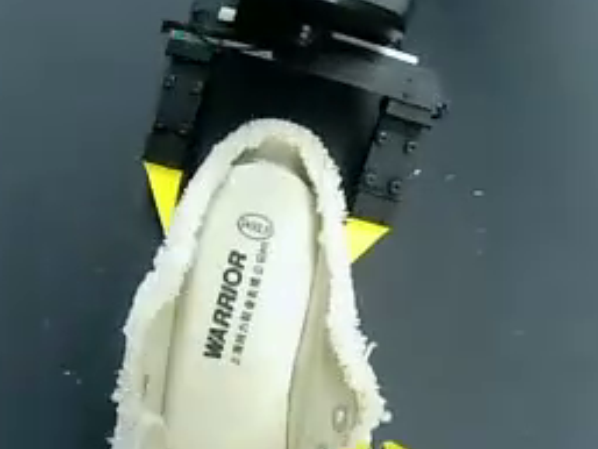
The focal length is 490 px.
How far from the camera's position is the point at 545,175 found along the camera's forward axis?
0.284 m

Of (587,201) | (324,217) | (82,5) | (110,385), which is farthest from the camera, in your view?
(587,201)

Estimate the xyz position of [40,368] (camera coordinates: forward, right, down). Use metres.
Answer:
(0.228, -0.140, 0.072)

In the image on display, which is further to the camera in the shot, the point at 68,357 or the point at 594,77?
the point at 594,77

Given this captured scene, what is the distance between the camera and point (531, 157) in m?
0.284

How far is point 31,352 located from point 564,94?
0.367 m

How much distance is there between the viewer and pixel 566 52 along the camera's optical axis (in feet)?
0.998

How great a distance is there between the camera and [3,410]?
221 millimetres

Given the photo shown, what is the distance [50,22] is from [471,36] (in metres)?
0.269

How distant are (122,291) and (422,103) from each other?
0.171 metres

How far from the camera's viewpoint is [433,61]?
28.5cm

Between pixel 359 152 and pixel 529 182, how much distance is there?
110mm

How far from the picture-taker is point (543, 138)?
0.288 m

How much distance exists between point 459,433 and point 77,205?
0.245 meters

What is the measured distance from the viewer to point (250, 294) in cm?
22.7

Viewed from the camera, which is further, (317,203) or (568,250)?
(568,250)

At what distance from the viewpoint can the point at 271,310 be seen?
22.7 cm

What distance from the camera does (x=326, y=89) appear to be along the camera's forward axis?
10.72 inches

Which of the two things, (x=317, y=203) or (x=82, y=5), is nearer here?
(x=317, y=203)

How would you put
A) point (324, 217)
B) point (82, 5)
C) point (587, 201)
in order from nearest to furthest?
point (324, 217), point (82, 5), point (587, 201)

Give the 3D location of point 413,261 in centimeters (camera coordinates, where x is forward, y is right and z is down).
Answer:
(26.2, 6.2, 2.0)

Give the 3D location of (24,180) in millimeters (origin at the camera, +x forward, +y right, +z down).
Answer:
(243, -154, -27)

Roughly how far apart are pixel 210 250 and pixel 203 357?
0.050 metres
